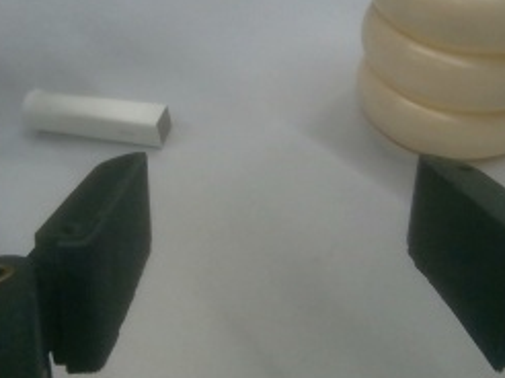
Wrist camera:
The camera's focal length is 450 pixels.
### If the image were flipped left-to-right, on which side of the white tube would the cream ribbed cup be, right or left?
Left

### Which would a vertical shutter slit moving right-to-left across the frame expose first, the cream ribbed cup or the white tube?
The cream ribbed cup

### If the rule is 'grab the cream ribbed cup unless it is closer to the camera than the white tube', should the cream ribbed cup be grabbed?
No

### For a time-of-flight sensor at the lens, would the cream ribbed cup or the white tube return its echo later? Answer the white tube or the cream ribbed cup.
The white tube

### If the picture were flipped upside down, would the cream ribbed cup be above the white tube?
No

